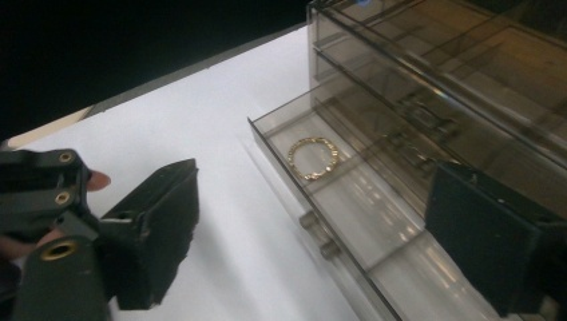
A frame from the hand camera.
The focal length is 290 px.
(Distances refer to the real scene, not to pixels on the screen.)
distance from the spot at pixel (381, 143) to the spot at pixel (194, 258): 16.0 cm
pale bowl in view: 0
